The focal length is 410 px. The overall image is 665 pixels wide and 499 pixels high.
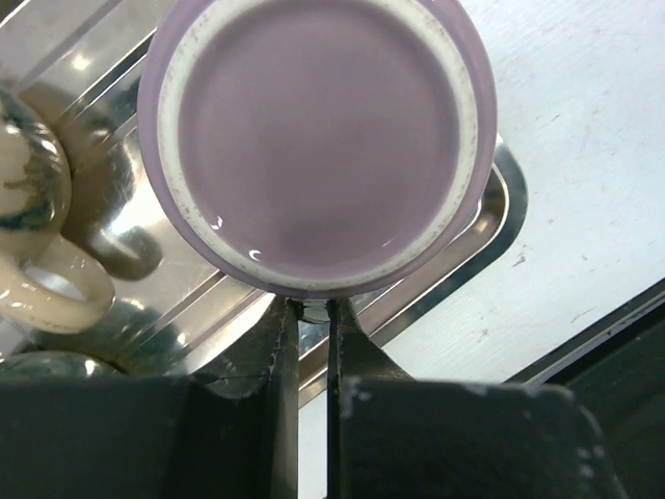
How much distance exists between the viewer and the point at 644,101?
0.717ft

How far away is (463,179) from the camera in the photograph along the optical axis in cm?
9.5

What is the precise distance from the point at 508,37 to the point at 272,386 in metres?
0.214

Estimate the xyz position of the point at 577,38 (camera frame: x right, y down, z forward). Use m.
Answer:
(0.127, -0.111, 0.208)

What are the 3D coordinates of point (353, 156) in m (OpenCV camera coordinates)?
(0.006, -0.023, 0.096)

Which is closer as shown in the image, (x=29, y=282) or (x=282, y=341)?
(x=282, y=341)

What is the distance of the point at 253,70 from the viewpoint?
8.9 centimetres

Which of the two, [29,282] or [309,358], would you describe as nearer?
[309,358]

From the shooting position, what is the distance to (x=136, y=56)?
0.628ft

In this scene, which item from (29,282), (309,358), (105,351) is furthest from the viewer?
(105,351)

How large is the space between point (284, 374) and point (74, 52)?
19.6cm

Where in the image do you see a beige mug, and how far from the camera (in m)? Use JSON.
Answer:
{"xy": [31, 224], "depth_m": 0.162}

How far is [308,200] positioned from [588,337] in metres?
0.234

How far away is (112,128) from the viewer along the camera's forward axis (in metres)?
0.198

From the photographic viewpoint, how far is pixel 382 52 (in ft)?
0.289

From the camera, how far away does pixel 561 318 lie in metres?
0.246

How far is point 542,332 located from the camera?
247 mm

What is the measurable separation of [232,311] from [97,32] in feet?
0.491

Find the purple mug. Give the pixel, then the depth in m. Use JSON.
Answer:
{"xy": [317, 134], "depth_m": 0.095}
